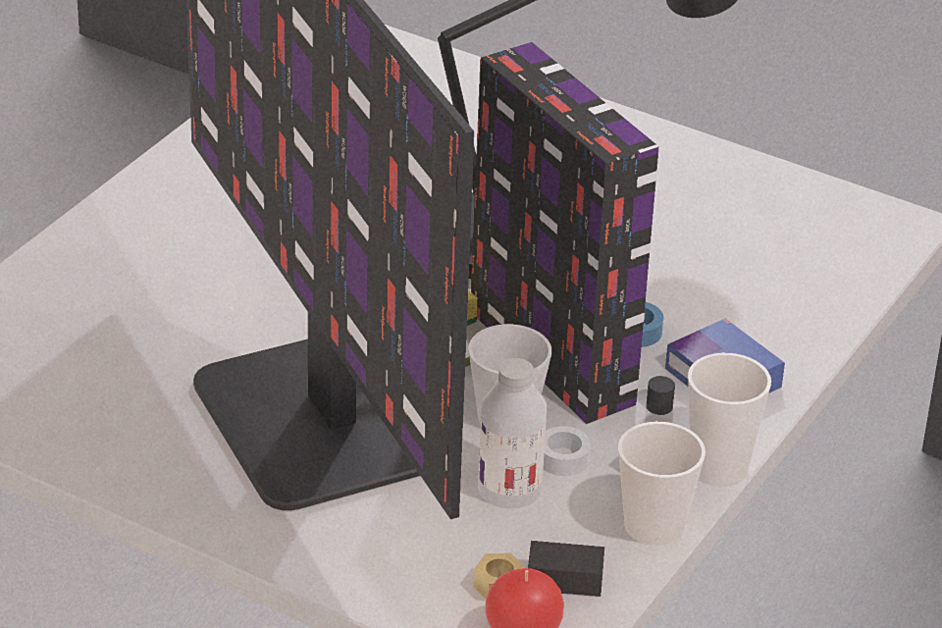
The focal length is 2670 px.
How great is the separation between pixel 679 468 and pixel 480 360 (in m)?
0.23

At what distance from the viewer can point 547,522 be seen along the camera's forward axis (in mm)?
2361

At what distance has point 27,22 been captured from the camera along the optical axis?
4783 millimetres

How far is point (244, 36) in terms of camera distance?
93.25 inches

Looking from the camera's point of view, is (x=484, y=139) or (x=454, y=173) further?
(x=484, y=139)

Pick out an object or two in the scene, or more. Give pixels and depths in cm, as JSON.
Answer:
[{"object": "cap", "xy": [660, 395], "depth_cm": 247.4}, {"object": "box", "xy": [569, 565], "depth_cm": 227.6}]

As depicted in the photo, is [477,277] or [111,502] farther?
[477,277]

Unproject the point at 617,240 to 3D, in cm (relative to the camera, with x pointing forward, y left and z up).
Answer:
(236.1, -13.0, 6.5)

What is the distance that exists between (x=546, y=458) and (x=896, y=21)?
2660mm

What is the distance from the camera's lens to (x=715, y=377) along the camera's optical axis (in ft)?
7.89

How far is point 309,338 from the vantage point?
2.43m

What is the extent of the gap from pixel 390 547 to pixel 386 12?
8.641 feet

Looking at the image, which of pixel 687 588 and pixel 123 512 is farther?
pixel 687 588

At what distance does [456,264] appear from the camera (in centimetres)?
202.2

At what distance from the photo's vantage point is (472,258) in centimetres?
256.8

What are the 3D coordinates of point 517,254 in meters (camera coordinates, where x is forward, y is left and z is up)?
(2.487, -0.043, 0.055)

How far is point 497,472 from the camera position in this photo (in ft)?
7.72

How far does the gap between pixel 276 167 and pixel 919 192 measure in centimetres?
225.7
